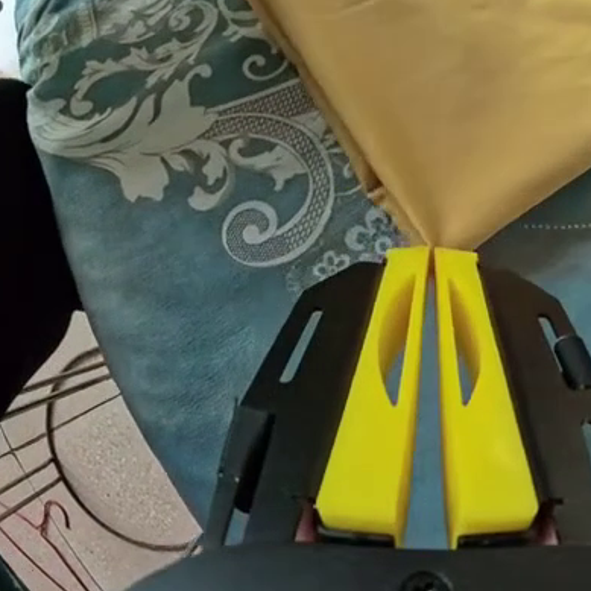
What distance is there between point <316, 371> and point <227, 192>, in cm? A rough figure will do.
Measured point to point, point <316, 371> and point <227, 192> are 15 centimetres apart.
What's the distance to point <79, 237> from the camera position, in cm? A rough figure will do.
Measured from the camera, point <79, 237> is 22 centimetres away.
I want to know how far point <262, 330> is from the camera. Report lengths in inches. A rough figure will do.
Point <262, 330> sits 8 inches from the camera.
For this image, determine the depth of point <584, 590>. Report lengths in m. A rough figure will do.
The camera is separated from point <584, 590> by 0.04 metres.
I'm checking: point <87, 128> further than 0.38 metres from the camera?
No
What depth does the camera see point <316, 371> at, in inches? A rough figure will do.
Point <316, 371> has a depth from the camera of 3 inches.
